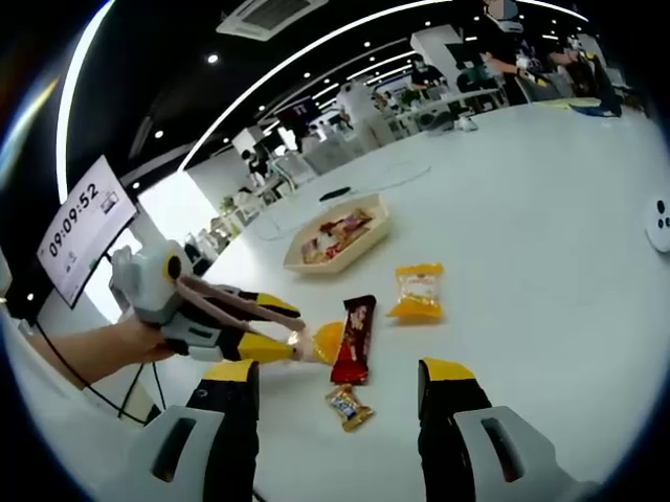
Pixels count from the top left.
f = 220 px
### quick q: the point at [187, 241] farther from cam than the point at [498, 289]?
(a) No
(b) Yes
b

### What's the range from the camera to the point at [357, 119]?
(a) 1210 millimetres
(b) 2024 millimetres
b

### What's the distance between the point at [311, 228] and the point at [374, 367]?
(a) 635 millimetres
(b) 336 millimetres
b

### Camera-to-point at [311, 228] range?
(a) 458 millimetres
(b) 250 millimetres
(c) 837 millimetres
a

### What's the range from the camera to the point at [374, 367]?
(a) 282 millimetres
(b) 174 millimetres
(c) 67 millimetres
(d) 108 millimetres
b

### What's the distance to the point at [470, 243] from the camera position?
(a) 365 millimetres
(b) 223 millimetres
b

